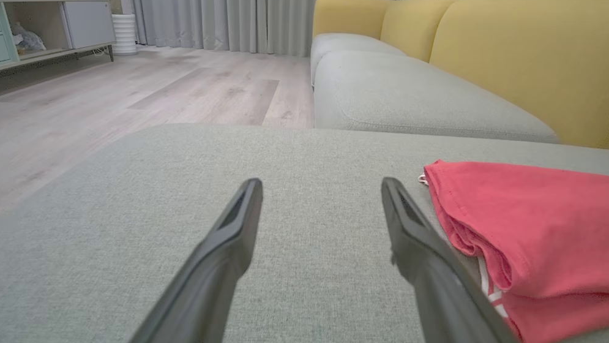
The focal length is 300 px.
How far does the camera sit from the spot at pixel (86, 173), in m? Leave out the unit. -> 0.35
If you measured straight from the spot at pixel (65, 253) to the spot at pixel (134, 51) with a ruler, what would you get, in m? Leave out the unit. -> 3.38
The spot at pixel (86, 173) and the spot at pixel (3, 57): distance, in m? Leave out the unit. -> 2.04
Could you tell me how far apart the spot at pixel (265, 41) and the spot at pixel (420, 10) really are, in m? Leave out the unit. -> 2.26
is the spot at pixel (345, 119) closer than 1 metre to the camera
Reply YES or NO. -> YES
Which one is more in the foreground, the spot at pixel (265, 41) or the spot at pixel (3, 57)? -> spot at pixel (3, 57)
